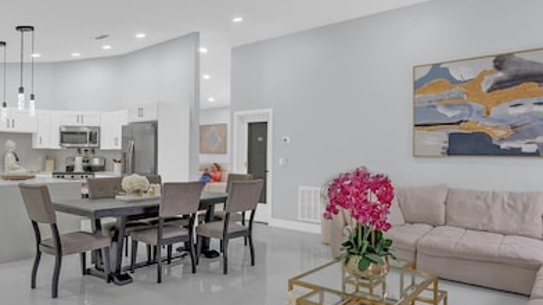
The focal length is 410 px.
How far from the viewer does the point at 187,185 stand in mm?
3920

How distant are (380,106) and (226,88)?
21.6ft

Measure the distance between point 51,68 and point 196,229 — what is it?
5.59m

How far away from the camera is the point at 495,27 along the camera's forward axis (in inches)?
174

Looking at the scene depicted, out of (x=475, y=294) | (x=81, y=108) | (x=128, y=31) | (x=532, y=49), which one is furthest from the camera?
(x=81, y=108)

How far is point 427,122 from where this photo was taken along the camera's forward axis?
4.87 metres

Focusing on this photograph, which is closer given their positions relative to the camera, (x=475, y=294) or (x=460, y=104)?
(x=475, y=294)

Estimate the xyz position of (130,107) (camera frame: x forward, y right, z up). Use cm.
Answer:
(678, -228, 74)

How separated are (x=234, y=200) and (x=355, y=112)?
232cm

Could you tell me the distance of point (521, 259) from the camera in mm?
3275

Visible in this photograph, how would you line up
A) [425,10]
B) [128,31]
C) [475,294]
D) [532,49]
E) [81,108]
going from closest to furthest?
[475,294]
[532,49]
[425,10]
[128,31]
[81,108]

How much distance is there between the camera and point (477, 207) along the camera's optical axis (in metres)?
4.15

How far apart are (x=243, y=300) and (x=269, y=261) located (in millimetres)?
1183

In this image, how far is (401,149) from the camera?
16.8ft

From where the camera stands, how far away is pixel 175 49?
6.52m

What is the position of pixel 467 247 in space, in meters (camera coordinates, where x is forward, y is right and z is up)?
(3.57, 1.75, -0.85)

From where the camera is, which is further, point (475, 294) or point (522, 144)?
point (522, 144)

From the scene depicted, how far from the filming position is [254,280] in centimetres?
391

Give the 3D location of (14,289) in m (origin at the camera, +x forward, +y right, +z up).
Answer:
(3.76, -2.29, -1.22)

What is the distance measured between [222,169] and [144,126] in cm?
655

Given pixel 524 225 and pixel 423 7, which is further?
pixel 423 7

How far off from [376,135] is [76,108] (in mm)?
5772

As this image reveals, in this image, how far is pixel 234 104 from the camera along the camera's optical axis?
7159mm
